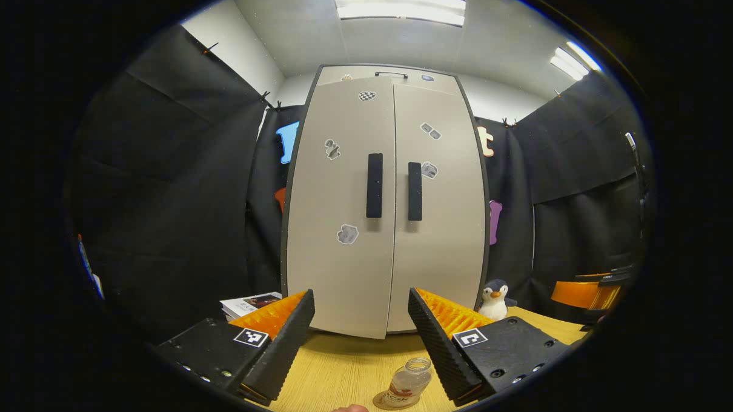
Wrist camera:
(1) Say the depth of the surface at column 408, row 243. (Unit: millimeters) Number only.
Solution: 309
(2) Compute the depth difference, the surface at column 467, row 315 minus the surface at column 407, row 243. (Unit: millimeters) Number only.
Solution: -221
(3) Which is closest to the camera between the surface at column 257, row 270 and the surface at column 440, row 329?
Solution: surface at column 440, row 329
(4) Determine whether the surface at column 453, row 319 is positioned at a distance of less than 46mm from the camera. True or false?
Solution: False
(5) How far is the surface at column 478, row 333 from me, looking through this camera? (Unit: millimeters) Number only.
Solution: 61
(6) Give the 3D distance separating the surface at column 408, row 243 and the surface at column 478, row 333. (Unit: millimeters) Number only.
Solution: 248
